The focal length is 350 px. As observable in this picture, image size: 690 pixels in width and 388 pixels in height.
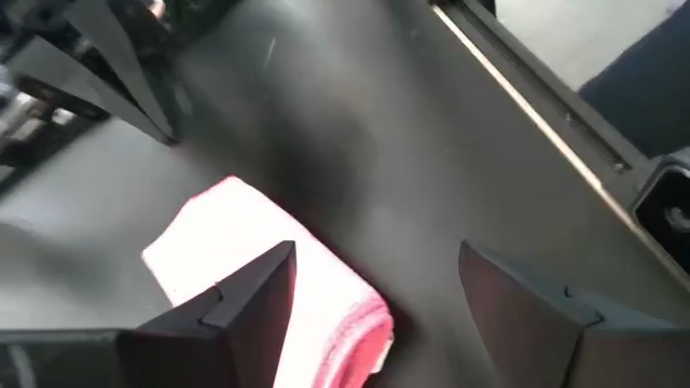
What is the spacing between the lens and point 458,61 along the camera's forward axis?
204 millimetres

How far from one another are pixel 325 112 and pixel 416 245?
0.388 ft

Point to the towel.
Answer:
(232,231)

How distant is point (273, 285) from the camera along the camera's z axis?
0.081 metres

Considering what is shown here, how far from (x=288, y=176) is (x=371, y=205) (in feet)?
0.225

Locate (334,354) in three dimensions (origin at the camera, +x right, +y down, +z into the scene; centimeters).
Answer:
(-0.5, 6.5, 14.4)

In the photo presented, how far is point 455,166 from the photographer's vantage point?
0.583 ft

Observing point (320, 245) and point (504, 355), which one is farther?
point (320, 245)

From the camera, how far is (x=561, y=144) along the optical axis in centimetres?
15.8

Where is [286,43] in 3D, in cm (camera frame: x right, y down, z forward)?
(-5.3, -13.3, 30.1)

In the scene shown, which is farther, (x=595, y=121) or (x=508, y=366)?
(x=595, y=121)

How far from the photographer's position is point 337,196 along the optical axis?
205mm

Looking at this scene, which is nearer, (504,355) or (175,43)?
(504,355)

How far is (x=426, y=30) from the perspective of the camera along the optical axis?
0.226 metres

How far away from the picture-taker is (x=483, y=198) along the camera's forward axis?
0.539 ft

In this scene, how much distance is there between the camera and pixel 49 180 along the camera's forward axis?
17.24 inches

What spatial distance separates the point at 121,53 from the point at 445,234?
184 millimetres

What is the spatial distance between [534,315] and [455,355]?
0.084 m
